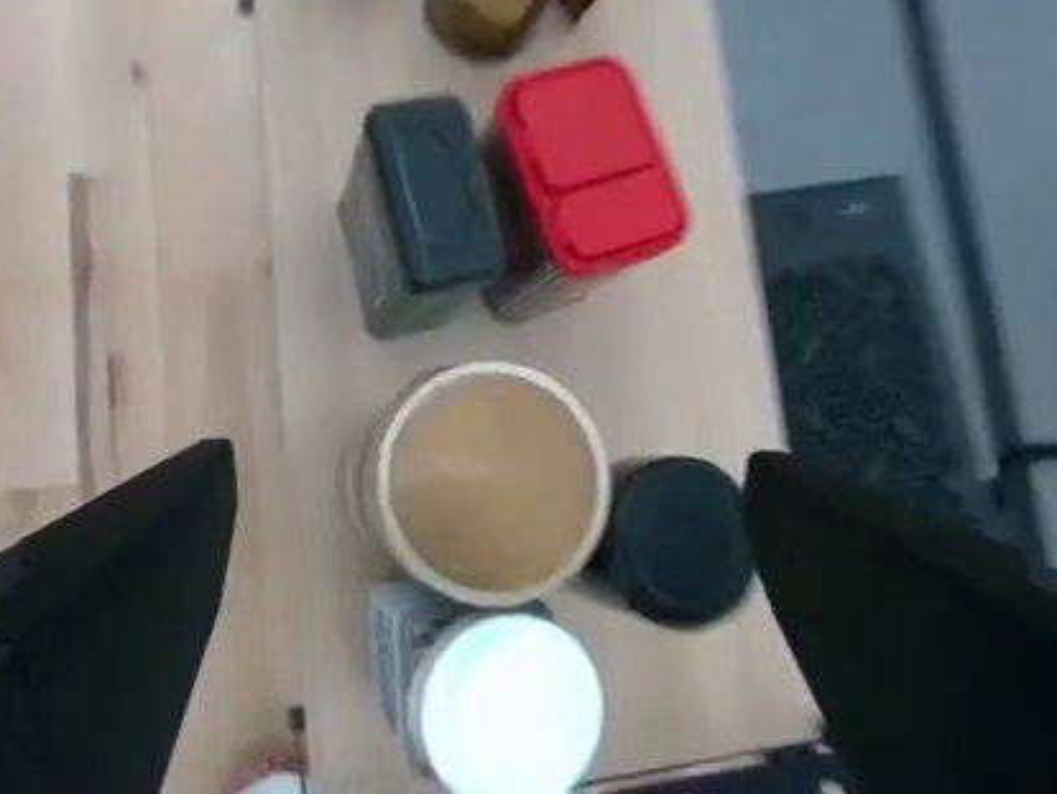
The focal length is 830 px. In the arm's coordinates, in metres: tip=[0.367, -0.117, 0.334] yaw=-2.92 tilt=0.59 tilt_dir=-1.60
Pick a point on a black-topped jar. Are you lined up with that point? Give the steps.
Black-topped jar: at (672, 565)
Spot straight below the gripper: (399, 497)
Offset right in the picture ≈ 0.071 m
Offset up in the picture ≈ -0.016 m
Picture right, in the arm's axes = (cos(yaw), sin(yaw)) = (cos(-2.92), sin(-2.92)) = (-0.976, -0.220)
Picture up, in the arm's axes = (-sin(yaw), cos(yaw)) = (0.220, -0.976)
Move = offset right × picture right + offset up × picture up = 0.071 × (-0.976, -0.220) + (-0.016) × (0.220, -0.976) = (-0.073, 0.000) m
Target = tip + move = (0.367, -0.117) + (-0.073, 0.000) = (0.294, -0.117) m
Length of the move = √((-0.073)² + 0.000²) = 0.073 m
Lined up (within 0.02 m)? 0.073 ≥ 0.02, so no
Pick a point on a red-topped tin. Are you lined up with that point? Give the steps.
Red-topped tin: at (580, 167)
Spot straight below the gripper: (399, 497)
Offset right in the picture ≈ 0.059 m
Offset up in the picture ≈ 0.101 m
Picture right, in the arm's axes = (cos(yaw), sin(yaw)) = (cos(-2.92), sin(-2.92)) = (-0.976, -0.220)
Picture up, in the arm's axes = (-sin(yaw), cos(yaw)) = (0.220, -0.976)
Move = offset right × picture right + offset up × picture up = 0.059 × (-0.976, -0.220) + 0.101 × (0.220, -0.976) = (-0.035, -0.112) m
Target = tip + move = (0.367, -0.117) + (-0.035, -0.112) = (0.332, -0.229) m
Length of the move = √((-0.035)² + (-0.112)²) = 0.117 m
Lined up (within 0.02 m)? 0.117 ≥ 0.02, so no
